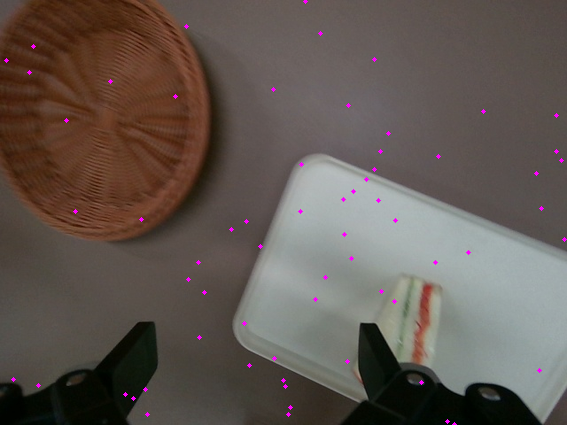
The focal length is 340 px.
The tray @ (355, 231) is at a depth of 410mm.
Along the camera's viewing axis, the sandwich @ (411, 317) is 398mm out.
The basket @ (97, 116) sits 434mm from the camera.
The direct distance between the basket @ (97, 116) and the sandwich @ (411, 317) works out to 457mm.
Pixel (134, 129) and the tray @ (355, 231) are 301mm apart.
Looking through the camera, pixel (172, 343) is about 474mm away.
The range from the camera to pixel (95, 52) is 424mm.
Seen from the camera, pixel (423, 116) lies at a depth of 380mm.
